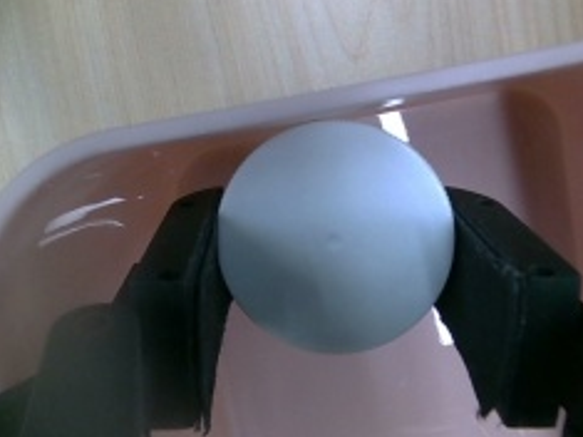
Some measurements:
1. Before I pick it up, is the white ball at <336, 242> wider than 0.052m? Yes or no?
no
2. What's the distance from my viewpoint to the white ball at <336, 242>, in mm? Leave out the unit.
87
